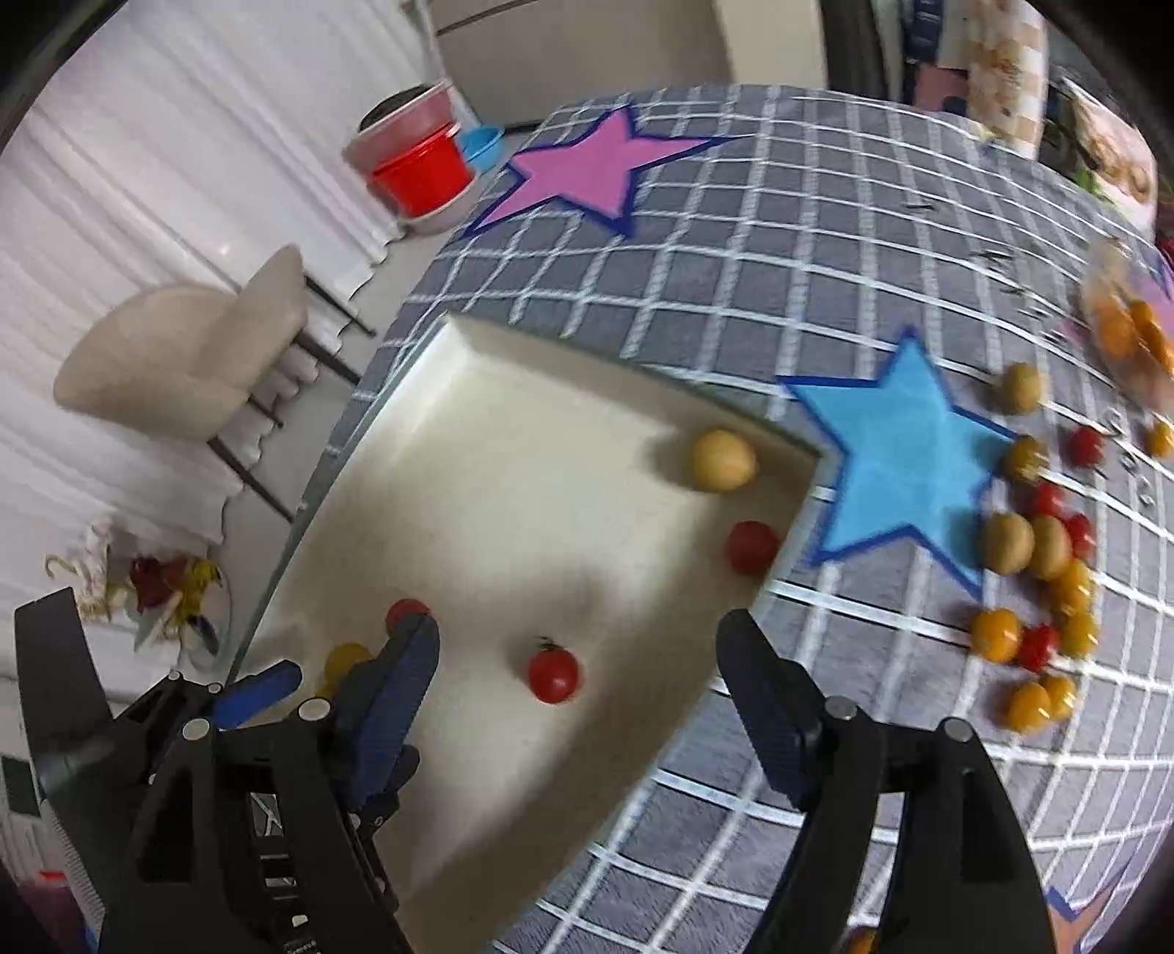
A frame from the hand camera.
### From this vantage point, how far off is the cloth?
199 mm.

### Guess how far the red tomato is from the lens.
158 mm.

### What's the actual width across the red tomato?
22 mm.

